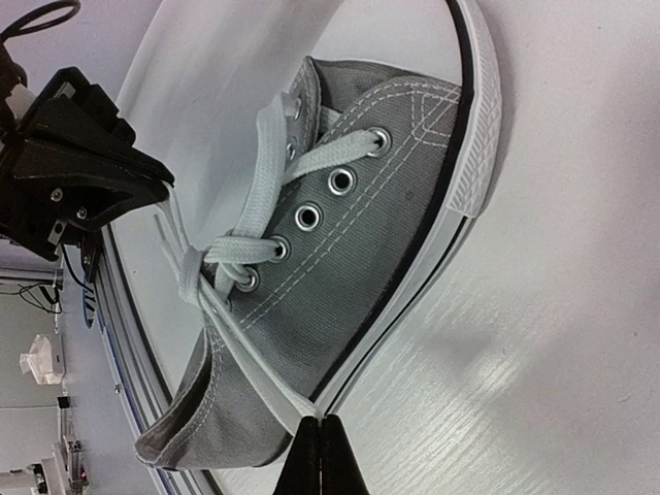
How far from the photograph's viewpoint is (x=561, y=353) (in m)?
0.10

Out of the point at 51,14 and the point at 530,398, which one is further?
the point at 51,14

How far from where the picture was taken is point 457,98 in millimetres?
101

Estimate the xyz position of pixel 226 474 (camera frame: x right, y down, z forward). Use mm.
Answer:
(-70, 164, 215)

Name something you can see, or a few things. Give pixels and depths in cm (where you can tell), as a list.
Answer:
- taut strand (248,356)
- shoe (361,227): 11.2 cm

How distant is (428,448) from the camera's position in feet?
0.41

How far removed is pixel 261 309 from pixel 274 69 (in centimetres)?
16.6

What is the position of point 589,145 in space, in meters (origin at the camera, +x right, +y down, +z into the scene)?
(0.093, -0.036, 0.096)

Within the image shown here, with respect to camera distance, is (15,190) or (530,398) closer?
(530,398)

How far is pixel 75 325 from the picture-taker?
53.9 cm

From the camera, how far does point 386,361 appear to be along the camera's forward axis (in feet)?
0.47

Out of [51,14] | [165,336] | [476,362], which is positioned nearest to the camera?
[476,362]

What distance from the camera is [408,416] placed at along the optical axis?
0.13 metres

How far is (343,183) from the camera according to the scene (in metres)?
0.11

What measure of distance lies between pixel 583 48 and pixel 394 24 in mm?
75

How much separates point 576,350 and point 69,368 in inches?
32.54

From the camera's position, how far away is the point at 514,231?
0.11m

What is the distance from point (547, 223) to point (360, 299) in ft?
0.23
